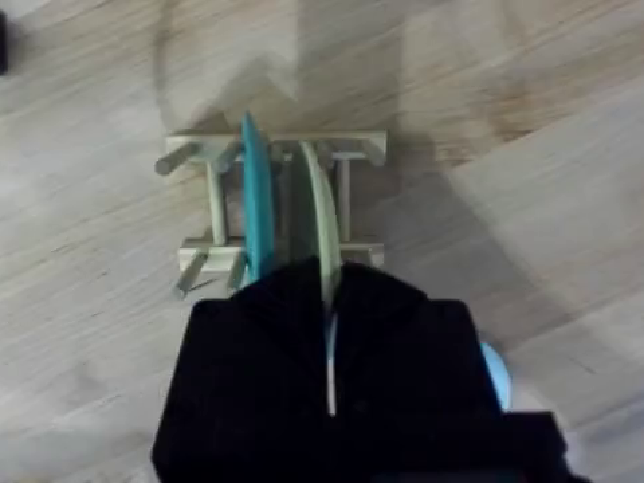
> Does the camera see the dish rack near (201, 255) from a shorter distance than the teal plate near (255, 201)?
No
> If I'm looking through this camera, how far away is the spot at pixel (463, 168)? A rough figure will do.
305 millimeters
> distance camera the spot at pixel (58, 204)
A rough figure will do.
303 millimeters
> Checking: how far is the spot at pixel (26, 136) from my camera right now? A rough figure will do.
290 millimeters
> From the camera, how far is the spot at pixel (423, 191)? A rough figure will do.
309 millimeters
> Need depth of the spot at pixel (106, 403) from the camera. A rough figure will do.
348 millimeters
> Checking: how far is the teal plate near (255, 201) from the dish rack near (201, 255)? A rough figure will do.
116 millimeters
